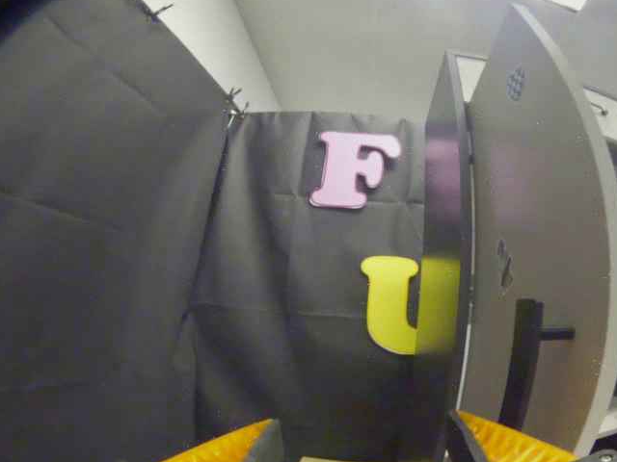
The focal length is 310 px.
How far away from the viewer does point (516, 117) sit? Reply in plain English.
Somewhere near 25.0 cm.

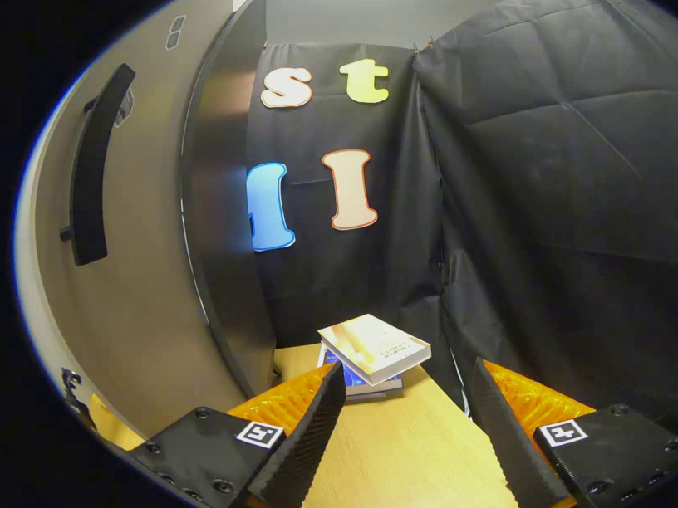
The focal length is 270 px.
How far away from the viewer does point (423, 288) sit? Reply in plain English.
Somewhere near 95.8 cm.

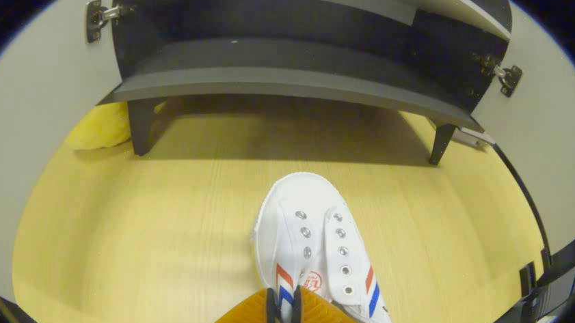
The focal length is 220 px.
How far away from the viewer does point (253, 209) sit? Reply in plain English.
Somewhere near 22.2 cm.

